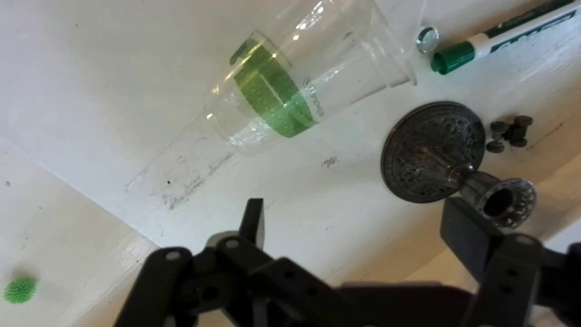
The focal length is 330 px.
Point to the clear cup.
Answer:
[308, 74]

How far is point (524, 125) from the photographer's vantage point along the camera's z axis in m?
0.280

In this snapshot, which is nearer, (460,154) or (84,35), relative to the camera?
(84,35)

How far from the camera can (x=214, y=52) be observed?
0.746 feet

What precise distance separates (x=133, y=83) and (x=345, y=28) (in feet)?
0.497

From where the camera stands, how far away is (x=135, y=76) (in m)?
0.227

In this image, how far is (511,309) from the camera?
7.6cm

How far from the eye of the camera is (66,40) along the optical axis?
211 millimetres

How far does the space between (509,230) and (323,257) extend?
160 mm

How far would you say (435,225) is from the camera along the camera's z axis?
33.0cm

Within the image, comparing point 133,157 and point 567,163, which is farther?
point 567,163

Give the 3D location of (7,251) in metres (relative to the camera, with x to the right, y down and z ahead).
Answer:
(-0.434, 0.131, 0.506)

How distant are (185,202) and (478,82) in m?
0.257

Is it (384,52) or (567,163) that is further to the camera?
(567,163)

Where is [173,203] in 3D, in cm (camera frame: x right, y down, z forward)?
(-9.8, 3.1, 27.3)

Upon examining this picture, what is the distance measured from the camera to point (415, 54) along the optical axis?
0.822 ft

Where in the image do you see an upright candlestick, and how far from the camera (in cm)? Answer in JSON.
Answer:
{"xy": [450, 167], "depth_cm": 25.6}

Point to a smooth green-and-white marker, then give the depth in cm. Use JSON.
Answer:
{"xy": [504, 38], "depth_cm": 23.9}

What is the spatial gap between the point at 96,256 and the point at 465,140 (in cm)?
55.2

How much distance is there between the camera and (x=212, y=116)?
247mm
